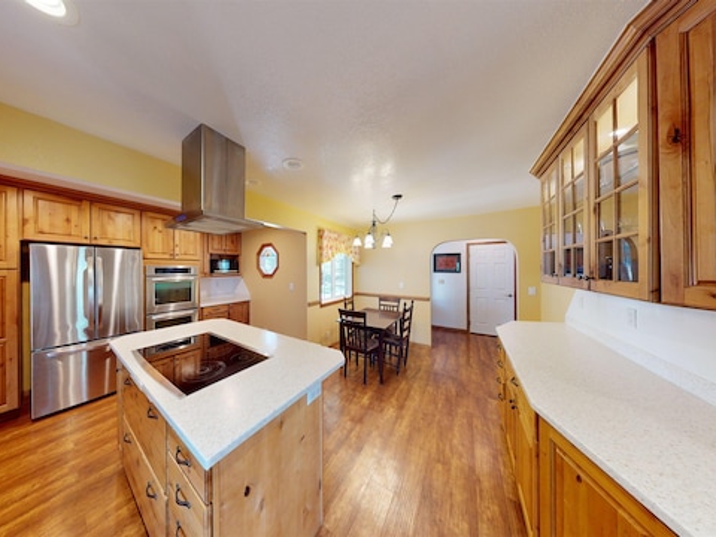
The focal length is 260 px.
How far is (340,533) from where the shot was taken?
4.34ft

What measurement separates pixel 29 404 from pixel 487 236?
5.62m

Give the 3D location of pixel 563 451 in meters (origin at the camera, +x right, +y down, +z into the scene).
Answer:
(0.72, 0.66, 1.06)

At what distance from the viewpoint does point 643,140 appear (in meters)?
1.07

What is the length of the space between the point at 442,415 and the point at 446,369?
3.79 feet

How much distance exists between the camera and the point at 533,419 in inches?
49.4

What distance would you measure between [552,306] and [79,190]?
203 inches

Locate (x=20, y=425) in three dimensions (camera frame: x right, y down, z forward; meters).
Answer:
(-2.82, 1.30, 1.74)

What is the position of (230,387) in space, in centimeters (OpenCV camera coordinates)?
(-58, 52, 106)

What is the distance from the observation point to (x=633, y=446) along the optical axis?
934mm

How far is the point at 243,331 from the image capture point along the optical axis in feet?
6.26

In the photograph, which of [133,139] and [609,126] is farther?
[133,139]

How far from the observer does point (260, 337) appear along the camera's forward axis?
1771mm

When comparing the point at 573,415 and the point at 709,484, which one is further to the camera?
the point at 573,415

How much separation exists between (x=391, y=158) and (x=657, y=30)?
135 centimetres

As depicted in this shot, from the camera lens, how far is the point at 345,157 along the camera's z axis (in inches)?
81.2

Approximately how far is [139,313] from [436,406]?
125 inches

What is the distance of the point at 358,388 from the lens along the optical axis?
284 centimetres

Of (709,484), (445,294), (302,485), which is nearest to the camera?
(709,484)

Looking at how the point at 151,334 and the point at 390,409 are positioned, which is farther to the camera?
the point at 390,409

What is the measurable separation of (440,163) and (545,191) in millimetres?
863

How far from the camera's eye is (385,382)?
9.94ft

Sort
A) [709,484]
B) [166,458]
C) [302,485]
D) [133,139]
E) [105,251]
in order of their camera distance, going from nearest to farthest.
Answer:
1. [709,484]
2. [166,458]
3. [302,485]
4. [133,139]
5. [105,251]
